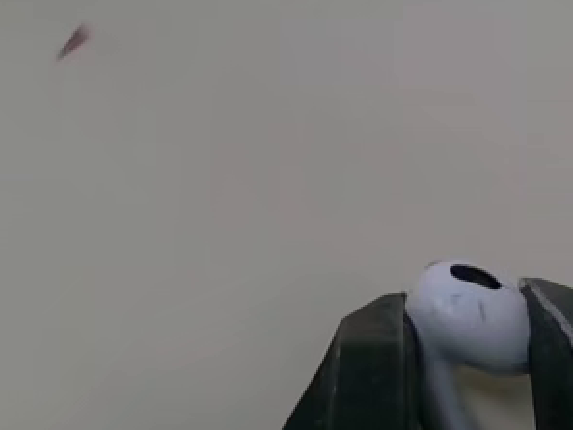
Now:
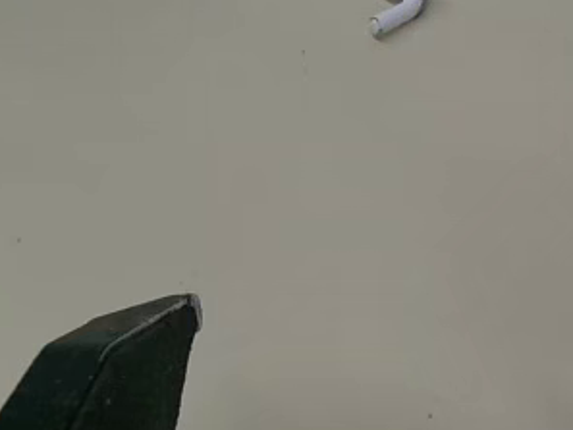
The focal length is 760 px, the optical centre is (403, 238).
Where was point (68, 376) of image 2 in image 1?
on the gripper
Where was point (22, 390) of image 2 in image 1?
on the gripper
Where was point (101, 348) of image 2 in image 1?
on the gripper
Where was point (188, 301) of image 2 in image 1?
on the gripper
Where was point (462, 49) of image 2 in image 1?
out of view
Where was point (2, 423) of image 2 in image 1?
on the gripper
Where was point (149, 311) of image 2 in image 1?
on the gripper
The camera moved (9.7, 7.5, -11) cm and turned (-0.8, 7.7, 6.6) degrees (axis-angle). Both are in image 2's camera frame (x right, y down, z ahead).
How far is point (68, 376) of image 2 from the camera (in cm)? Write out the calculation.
Same point in image 1: it moves with the camera, so can't triangulate
Depth ≈ 7.0 cm
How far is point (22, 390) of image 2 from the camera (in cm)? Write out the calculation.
Same point in image 1: it moves with the camera, so can't triangulate
Depth ≈ 6.9 cm
